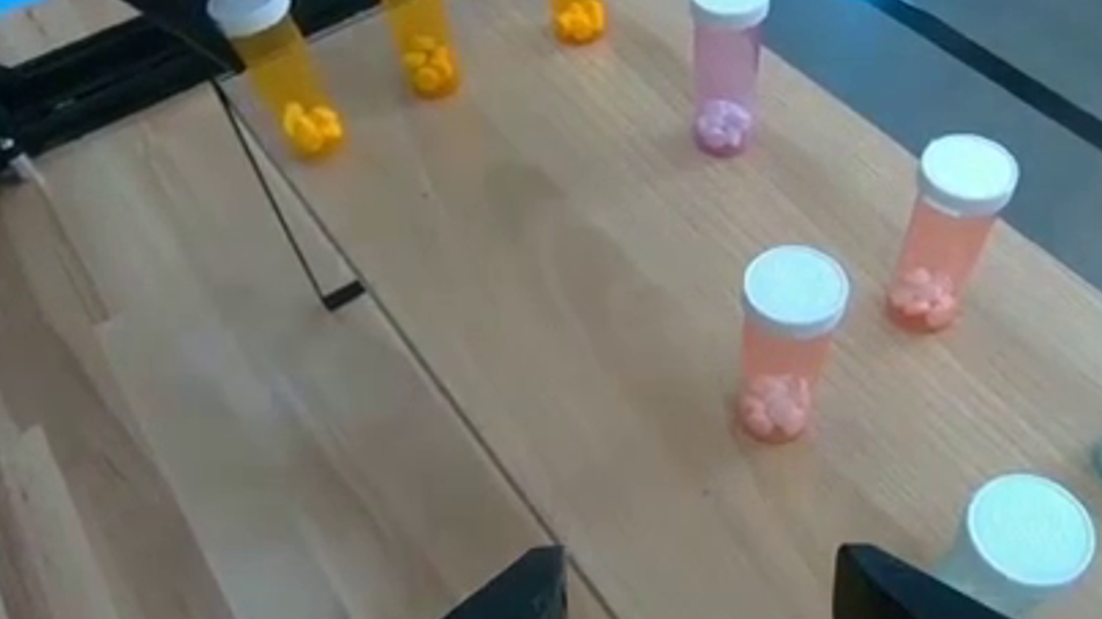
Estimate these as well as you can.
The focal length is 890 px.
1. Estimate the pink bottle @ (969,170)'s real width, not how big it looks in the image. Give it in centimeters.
2.2 cm
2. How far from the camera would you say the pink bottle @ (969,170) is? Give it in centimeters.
24.2 cm
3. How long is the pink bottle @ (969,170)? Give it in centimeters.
6.4 cm
